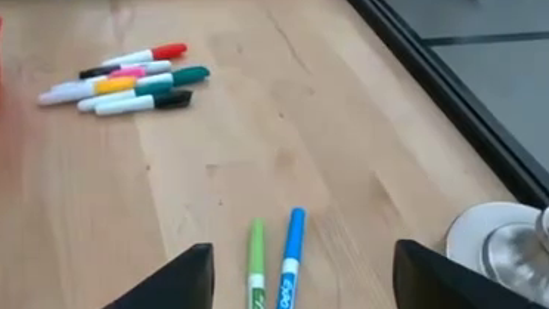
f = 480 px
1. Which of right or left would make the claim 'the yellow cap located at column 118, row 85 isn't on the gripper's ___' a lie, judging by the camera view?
Left.
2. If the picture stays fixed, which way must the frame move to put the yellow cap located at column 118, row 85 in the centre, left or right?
Left.
